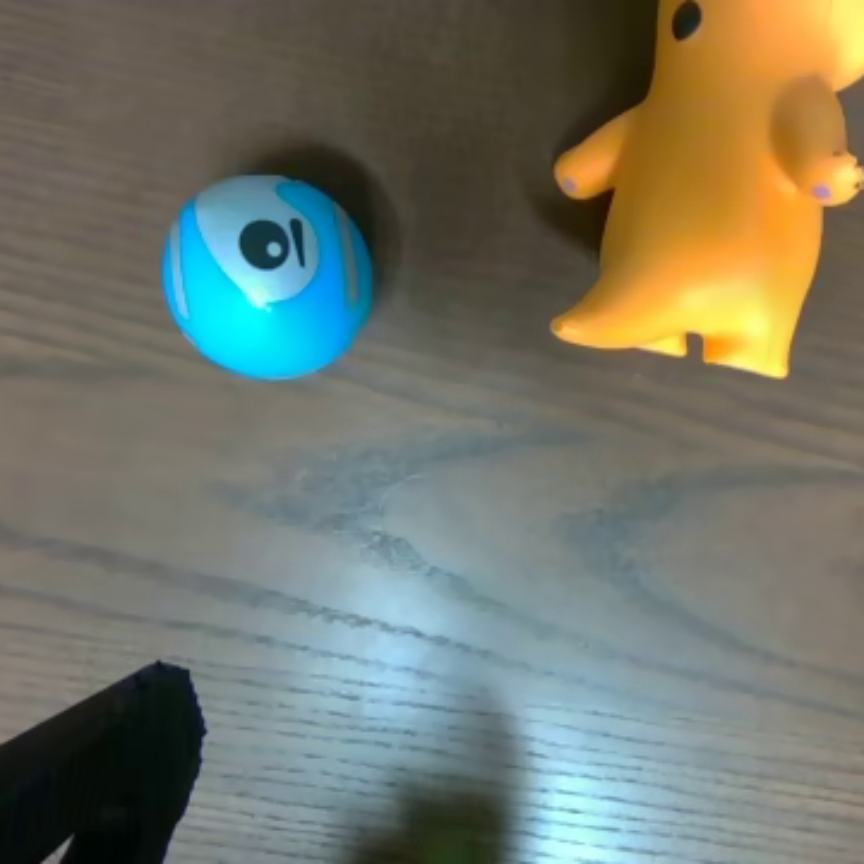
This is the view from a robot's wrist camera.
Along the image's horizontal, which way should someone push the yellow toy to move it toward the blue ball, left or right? left
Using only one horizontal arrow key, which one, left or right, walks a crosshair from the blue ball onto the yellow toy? right
